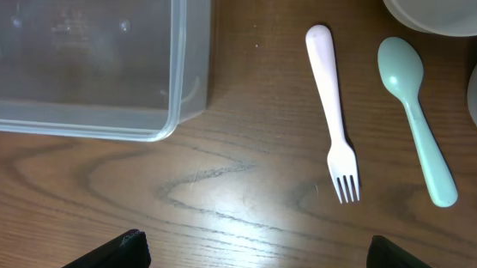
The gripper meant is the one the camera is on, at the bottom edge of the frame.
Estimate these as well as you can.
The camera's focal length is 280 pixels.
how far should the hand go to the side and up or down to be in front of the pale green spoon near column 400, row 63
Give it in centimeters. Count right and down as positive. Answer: +12.1, -4.3
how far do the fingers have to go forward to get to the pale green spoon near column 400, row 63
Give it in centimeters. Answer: 17.0
